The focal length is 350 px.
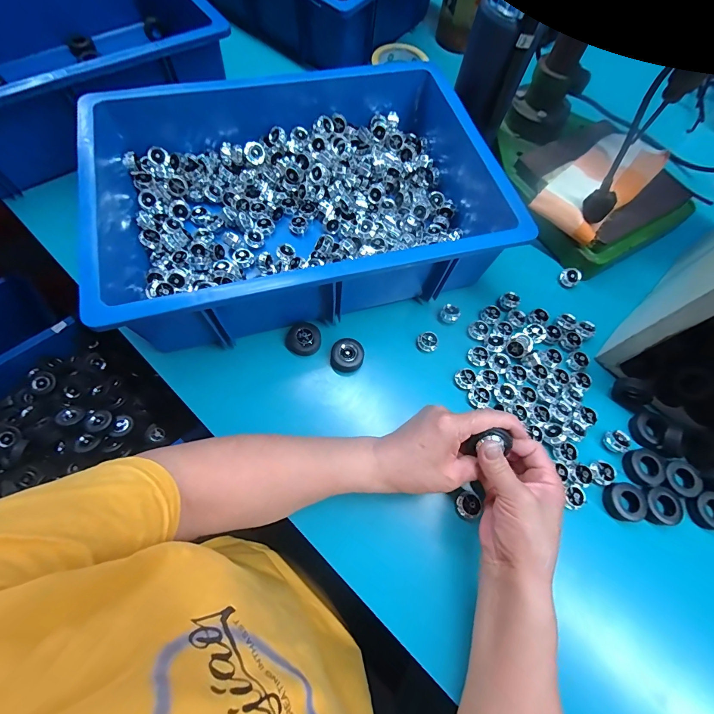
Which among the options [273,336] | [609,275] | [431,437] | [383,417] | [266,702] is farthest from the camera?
[609,275]

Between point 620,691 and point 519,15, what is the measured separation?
70.6 centimetres

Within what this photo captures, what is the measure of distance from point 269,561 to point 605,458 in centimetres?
40.8

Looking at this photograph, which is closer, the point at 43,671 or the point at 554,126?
the point at 43,671

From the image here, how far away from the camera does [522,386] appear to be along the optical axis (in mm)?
410

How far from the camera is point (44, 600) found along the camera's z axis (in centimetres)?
16.6

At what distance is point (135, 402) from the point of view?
0.574 meters

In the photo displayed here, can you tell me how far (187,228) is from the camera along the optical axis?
467 millimetres

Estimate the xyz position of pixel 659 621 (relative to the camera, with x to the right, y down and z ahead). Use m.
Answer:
(0.291, 0.254, 0.333)

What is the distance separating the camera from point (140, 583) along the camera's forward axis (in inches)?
8.22

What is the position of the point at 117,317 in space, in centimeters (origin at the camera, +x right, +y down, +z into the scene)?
(-21.0, -3.5, 30.5)

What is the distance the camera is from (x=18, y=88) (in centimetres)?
43.2

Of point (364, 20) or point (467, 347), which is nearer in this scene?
point (467, 347)

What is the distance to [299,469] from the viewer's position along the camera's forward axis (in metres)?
0.309

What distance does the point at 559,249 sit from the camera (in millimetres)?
503

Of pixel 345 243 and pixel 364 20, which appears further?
pixel 364 20

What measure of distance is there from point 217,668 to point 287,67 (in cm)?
65.0

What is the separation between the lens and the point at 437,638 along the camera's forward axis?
312 mm

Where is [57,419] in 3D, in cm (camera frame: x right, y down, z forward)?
(-44.9, 9.3, 51.8)

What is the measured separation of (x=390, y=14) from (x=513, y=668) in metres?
0.951

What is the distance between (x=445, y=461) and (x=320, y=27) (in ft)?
2.308

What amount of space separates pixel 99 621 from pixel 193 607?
54 mm

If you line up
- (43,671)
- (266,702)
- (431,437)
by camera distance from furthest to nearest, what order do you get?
(431,437) → (266,702) → (43,671)
